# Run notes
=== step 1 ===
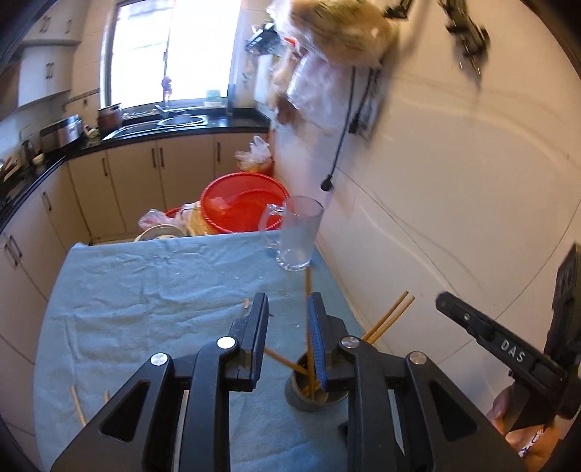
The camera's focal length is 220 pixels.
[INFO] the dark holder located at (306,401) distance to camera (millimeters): 217
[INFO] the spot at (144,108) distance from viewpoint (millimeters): 1336
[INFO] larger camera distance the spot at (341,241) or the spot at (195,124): spot at (195,124)
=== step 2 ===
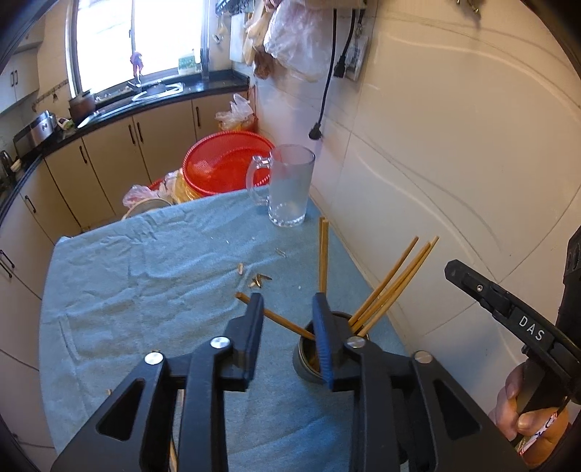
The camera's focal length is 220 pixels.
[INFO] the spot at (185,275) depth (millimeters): 364
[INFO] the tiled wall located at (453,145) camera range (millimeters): 254
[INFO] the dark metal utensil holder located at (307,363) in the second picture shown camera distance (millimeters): 214
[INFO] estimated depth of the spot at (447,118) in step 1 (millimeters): 271
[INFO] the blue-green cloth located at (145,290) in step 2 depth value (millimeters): 334
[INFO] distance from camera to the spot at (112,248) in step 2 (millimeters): 376
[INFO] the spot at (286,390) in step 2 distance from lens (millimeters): 266
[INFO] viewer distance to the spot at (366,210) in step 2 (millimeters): 519
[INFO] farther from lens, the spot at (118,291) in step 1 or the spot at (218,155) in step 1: spot at (218,155) in step 1
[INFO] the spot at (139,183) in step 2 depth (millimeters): 1229
